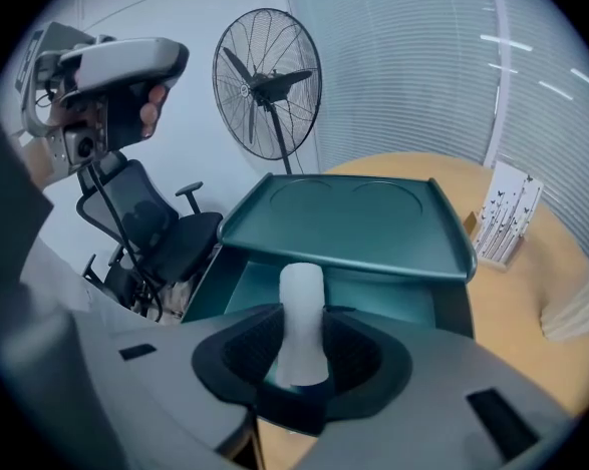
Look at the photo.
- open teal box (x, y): (401, 303)
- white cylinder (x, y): (303, 289)
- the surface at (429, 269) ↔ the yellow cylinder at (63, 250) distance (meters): No yellow cylinder in this image
